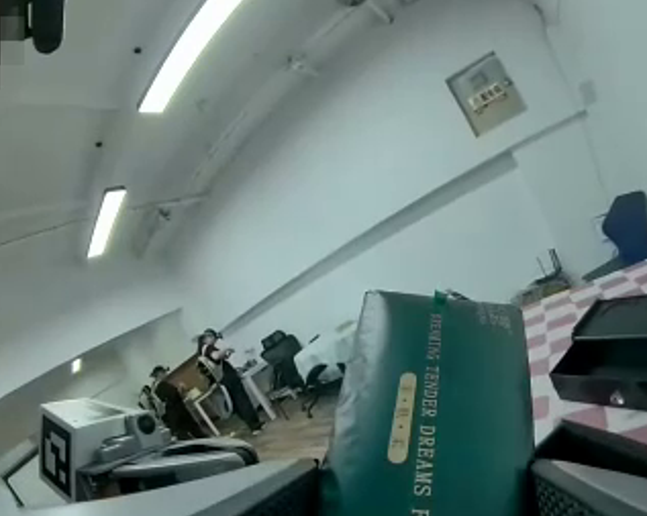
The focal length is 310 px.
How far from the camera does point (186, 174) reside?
3.70 metres

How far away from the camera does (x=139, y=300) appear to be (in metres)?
4.65

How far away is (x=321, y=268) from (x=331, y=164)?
43.54 inches

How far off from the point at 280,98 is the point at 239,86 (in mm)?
412

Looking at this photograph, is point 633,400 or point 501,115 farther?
point 501,115

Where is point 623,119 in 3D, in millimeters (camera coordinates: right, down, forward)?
(1657, -936, 1214)

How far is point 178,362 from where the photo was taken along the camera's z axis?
19.267ft

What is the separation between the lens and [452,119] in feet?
7.55

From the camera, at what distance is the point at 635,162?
4.191 ft

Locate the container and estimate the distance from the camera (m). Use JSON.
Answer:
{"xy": [639, 347], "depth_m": 0.288}

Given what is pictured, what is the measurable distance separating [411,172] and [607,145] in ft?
5.22

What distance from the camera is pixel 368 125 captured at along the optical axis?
2729mm

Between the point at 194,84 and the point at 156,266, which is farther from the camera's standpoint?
the point at 156,266

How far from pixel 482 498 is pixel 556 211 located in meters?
2.62

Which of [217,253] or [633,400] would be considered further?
[217,253]

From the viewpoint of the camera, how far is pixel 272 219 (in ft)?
11.75

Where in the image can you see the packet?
(425, 476)

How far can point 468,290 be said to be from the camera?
2.59 metres

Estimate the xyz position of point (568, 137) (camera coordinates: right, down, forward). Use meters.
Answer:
(1.746, -1.009, 1.803)
